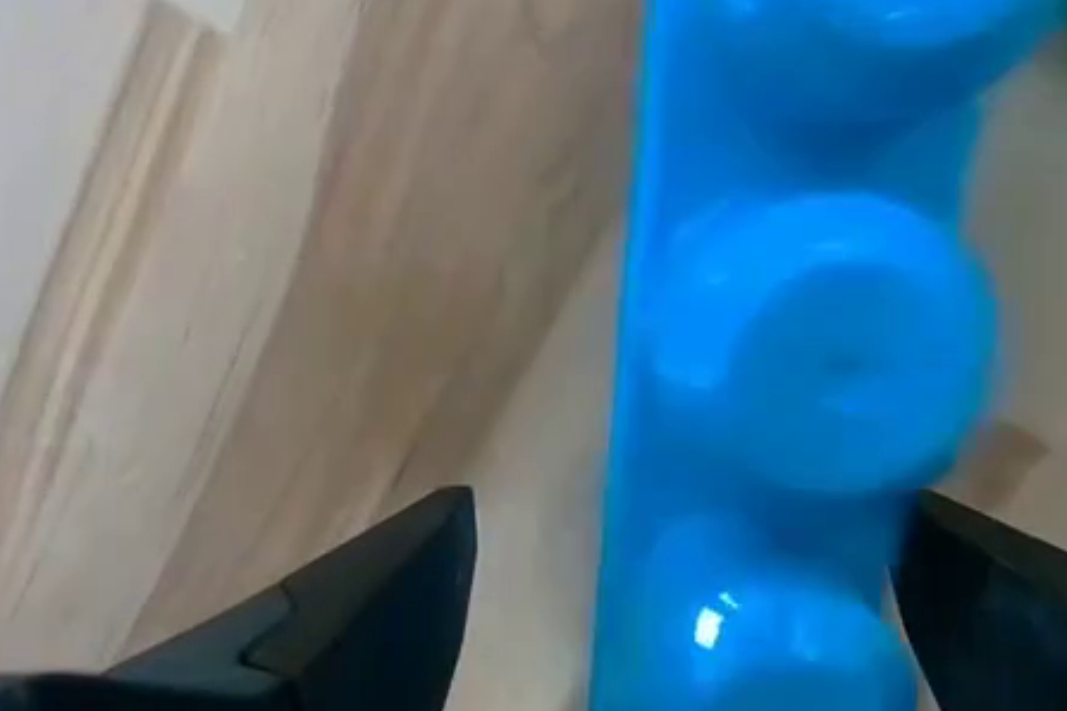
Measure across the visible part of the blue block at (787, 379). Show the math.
True size: about 3.8 cm
Opposite edges: (617, 365), (985, 397)
Apparent size = sqrt((985 - 617)^2 + (397 - 365)^2) = 369 px
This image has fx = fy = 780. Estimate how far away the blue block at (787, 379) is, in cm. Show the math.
Depth = focal length * true size / apparent size = 780 * 3.8 / 369 = 8.0 cm
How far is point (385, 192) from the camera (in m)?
0.112
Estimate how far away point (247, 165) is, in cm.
11.0
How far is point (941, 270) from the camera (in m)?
0.074
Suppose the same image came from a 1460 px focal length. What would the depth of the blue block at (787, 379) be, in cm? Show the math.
Depth = focal length * true size / apparent size = 1460 * 3.8 / 369 = 15.0 cm
